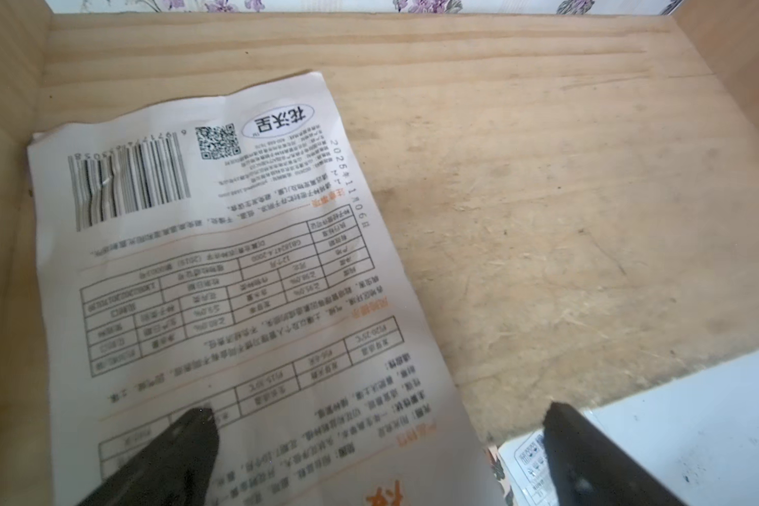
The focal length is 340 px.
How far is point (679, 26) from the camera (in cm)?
24.1
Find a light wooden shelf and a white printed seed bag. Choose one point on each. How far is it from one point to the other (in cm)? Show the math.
Light wooden shelf: pixel (586, 191), depth ≈ 16.5 cm
White printed seed bag: pixel (225, 269), depth ≈ 11.8 cm
Difference in the image plane ≈ 15.5 cm
Depth difference = 16.5 - 11.8 = 4.7 cm
Total distance = √(difference in the image plane² + depth difference²) = √(15.5² + 4.7²) = 16.2 cm
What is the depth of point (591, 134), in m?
0.182
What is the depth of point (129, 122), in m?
0.135
